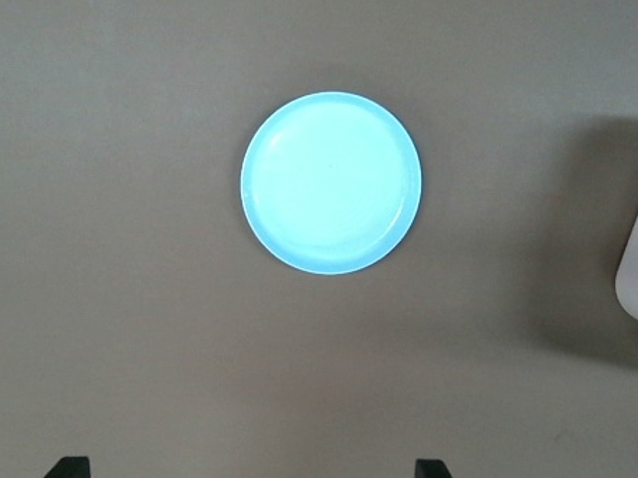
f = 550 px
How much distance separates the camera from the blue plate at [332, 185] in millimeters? 584 millimetres from the camera.
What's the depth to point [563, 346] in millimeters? That's 622 millimetres.
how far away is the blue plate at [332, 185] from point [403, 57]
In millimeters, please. Roughly 145 millimetres in a straight line.
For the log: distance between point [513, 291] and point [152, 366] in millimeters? Roughly 417 millimetres in a straight line.
